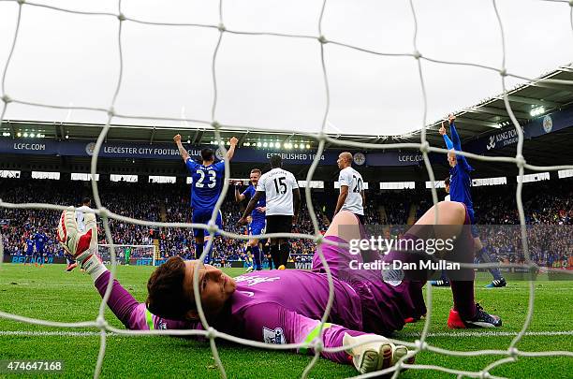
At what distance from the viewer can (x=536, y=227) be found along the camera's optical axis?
1573 centimetres

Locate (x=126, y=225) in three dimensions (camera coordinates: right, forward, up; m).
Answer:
(-7.80, 24.31, -1.74)

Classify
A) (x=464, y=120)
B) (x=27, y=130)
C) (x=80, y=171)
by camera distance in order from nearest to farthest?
(x=464, y=120) < (x=27, y=130) < (x=80, y=171)

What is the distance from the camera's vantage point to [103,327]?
159 cm

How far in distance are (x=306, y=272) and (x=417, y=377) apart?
720 mm

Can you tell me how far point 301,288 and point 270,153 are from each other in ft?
67.4

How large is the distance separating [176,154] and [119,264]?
628cm

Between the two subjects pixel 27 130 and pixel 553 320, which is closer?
pixel 553 320

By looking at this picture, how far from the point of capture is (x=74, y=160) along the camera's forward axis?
25250 mm

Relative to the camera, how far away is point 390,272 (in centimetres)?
233

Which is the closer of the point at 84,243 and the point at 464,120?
the point at 84,243

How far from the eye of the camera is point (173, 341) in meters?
2.59

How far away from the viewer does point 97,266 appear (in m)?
2.41

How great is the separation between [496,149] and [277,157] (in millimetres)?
12097

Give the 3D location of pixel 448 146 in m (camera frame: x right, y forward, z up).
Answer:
(1.64, 5.03, 0.44)

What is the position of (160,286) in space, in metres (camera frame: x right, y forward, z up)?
(-0.50, 1.96, -0.38)

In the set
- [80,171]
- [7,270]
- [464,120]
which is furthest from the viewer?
[80,171]

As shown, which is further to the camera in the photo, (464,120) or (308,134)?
(464,120)

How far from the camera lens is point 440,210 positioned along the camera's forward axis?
234cm

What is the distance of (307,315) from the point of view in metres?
2.09

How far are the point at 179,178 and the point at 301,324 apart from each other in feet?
89.4

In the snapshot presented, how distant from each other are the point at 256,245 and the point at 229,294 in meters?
7.16

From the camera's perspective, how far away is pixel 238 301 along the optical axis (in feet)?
6.81
